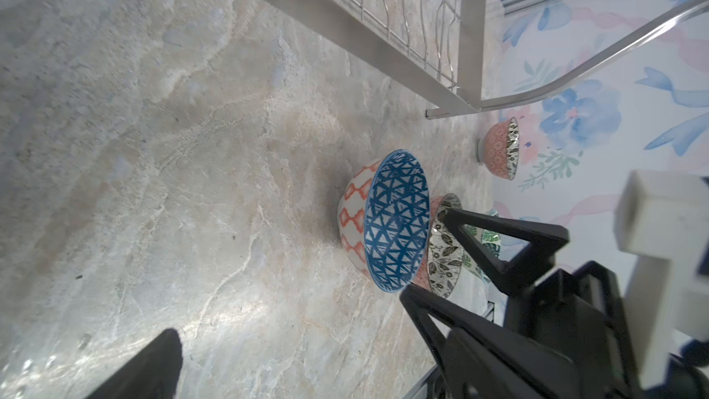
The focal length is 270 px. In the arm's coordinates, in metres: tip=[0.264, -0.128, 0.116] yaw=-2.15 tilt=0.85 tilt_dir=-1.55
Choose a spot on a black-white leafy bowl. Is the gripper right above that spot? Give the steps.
Black-white leafy bowl: pixel (444, 261)
Going straight down, the gripper lands at: (194, 268)
Offset right in the image: about 0.312 m
Offset up in the image: about -0.053 m (measured in the arm's xy plane; from this camera angle, the point appears above the landing spot)
Image right, in the arm's axes = (cos(yaw), sin(yaw)) = (cos(-2.15), sin(-2.15)) = (-0.547, -0.837)
Image up, in the arm's axes = (-sin(yaw), cos(yaw)) = (0.837, -0.547)
Move = offset right * image right + offset up * image up = 0.312 * (-0.547, -0.837) + (-0.053) * (0.837, -0.547) = (-0.215, -0.232) m
New position = tip + move = (0.264, -0.128) + (-0.215, -0.232) = (0.049, -0.360) m
Length of the move = sqrt((-0.215)^2 + (-0.232)^2) = 0.316 m
Lined up (within 0.02 m)? 0.316 >= 0.02, so no
